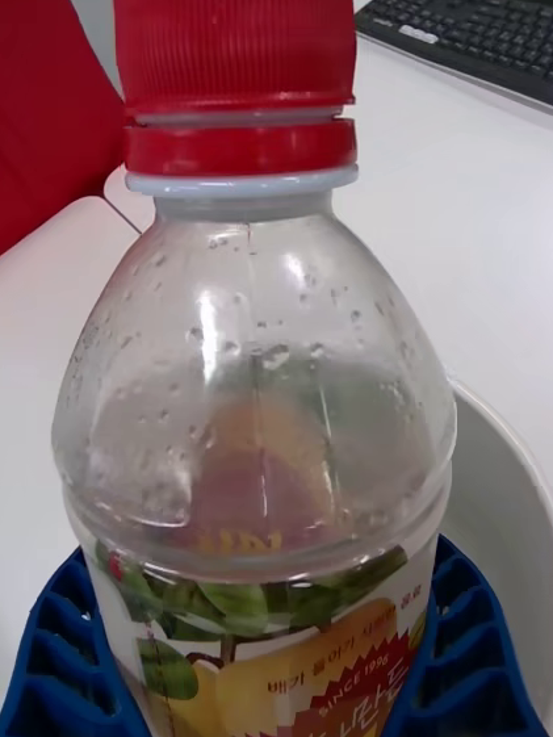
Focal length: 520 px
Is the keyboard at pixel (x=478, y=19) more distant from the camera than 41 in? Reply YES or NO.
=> NO
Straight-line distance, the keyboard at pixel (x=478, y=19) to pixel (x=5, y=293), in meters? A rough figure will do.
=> 0.71 m
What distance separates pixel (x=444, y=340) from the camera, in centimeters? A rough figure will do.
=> 49 cm
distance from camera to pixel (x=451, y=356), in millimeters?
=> 484 mm
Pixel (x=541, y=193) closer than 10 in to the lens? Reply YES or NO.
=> NO
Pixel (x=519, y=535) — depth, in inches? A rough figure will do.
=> 9 in
